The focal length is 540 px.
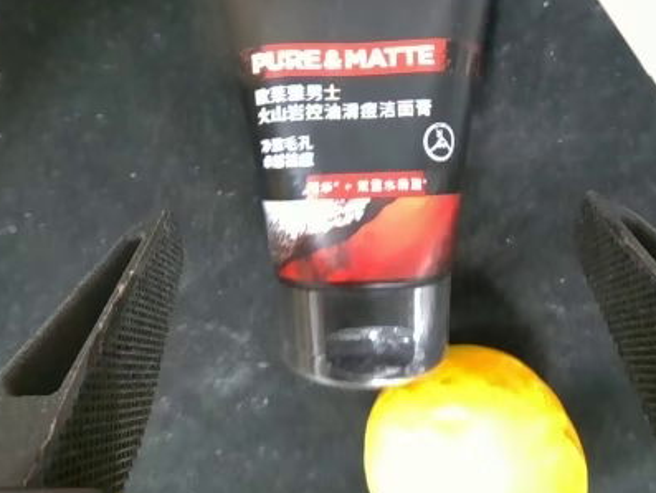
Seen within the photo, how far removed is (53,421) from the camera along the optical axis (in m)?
0.071

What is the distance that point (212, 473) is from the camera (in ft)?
0.719

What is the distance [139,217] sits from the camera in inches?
6.71

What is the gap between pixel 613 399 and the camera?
0.659 feet

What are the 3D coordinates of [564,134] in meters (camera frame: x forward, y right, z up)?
(0.158, 0.071, 0.034)

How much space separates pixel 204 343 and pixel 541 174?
127 millimetres

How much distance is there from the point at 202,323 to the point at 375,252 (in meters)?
0.085

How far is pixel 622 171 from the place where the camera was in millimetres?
163

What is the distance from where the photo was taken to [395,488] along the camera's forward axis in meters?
0.160

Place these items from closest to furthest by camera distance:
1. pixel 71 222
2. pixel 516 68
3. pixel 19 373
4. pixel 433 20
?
pixel 19 373 → pixel 433 20 → pixel 516 68 → pixel 71 222

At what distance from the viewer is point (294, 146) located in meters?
0.129

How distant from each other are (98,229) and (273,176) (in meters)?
0.073

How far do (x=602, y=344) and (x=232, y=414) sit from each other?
0.457ft

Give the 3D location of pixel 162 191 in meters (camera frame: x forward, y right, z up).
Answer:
(0.167, -0.051, 0.017)

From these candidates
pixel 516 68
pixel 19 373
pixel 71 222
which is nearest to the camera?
pixel 19 373

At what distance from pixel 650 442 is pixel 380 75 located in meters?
0.185

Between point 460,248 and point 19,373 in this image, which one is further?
point 460,248

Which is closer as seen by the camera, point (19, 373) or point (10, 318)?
point (19, 373)

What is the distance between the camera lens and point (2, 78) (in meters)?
0.153

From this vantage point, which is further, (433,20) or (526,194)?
(526,194)

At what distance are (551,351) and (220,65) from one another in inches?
5.84

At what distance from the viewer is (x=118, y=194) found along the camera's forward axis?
0.167 m

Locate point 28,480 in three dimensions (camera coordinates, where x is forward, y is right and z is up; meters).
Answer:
(0.064, -0.035, -0.028)
